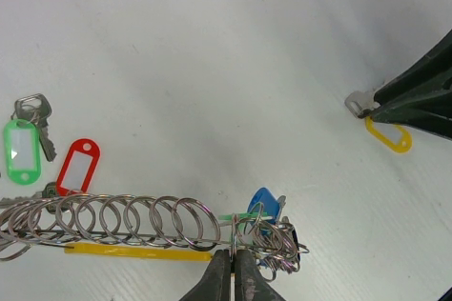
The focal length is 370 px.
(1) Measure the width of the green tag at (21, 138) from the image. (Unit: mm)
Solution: 23 mm
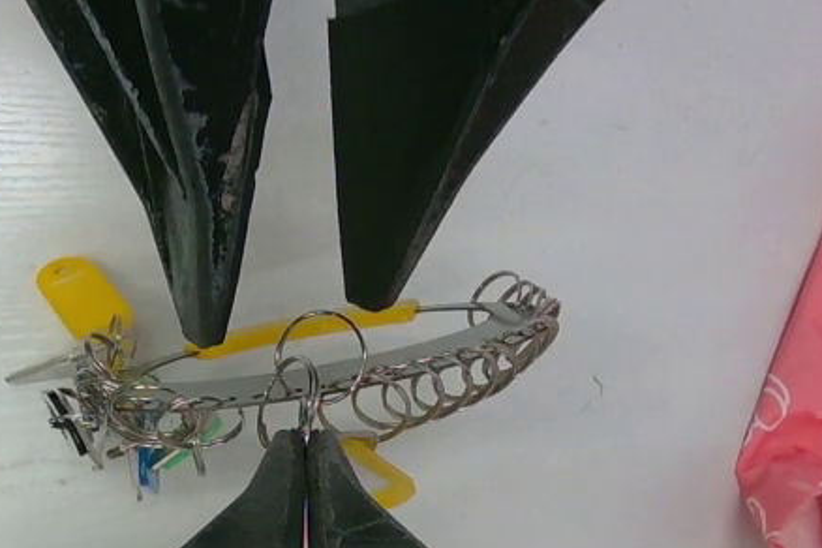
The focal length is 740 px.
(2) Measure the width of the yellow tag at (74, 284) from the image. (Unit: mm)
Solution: 22 mm
